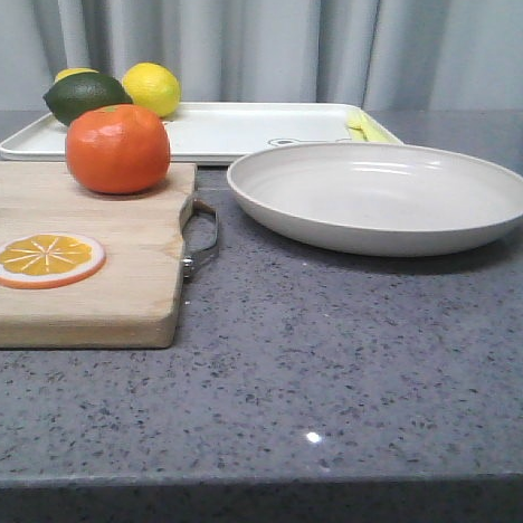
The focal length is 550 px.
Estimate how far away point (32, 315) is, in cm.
23.0
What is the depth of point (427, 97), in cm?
81.7
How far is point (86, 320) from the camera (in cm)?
23.0
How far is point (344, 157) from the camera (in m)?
0.460
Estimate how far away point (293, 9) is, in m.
0.710
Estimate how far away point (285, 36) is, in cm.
72.4
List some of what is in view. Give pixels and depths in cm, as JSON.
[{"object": "orange toy mandarin", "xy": [113, 148], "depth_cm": 34.3}, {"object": "beige round plate", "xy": [449, 196], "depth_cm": 40.6}, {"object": "green lime", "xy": [72, 95], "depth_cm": 57.5}, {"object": "metal cutting board handle", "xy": [193, 206], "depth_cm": 38.0}]
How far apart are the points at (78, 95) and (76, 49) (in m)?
0.197
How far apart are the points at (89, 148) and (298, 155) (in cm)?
18.3
